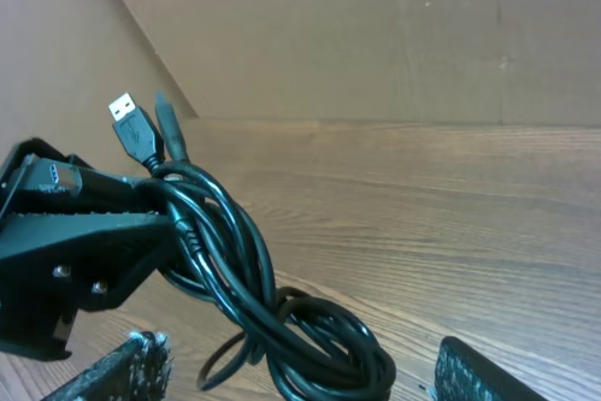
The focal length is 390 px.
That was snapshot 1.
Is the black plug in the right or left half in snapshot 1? Left
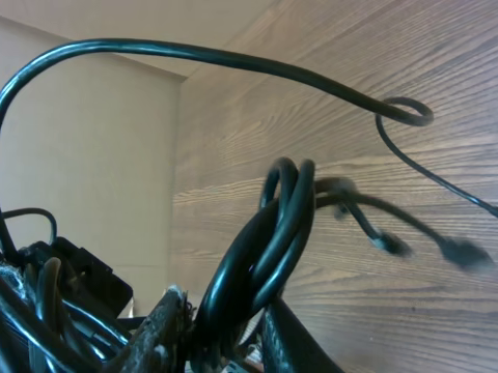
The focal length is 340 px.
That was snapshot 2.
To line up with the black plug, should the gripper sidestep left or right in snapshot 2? Right
